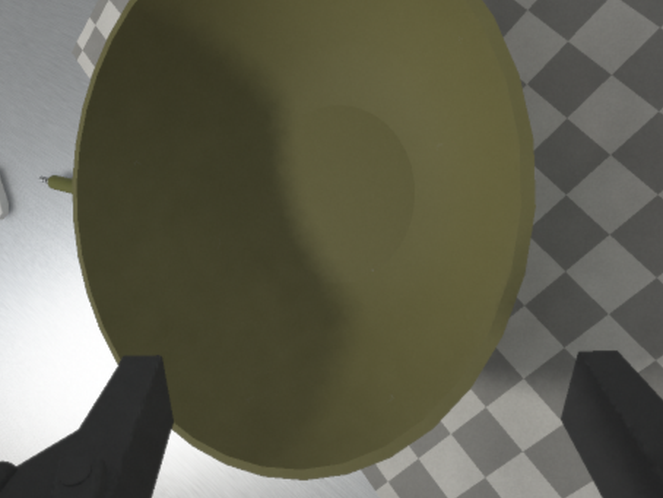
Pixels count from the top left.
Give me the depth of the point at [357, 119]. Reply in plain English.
The point at [357, 119] has a depth from the camera of 0.203 m.
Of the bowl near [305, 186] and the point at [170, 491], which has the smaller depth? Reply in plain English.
From the camera's viewpoint, the closer of the bowl near [305, 186] and the point at [170, 491] is the bowl near [305, 186].
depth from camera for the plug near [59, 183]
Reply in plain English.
The plug near [59, 183] lies at roughly 0.300 m from the camera.
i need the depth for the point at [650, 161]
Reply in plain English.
Along the camera's viewing axis, the point at [650, 161] is 0.160 m out.
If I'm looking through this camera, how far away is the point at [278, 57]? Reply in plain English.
From the lens, the point at [278, 57] is about 0.207 m away.
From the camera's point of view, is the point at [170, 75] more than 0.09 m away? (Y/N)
Y
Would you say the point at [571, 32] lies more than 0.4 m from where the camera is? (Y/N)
N
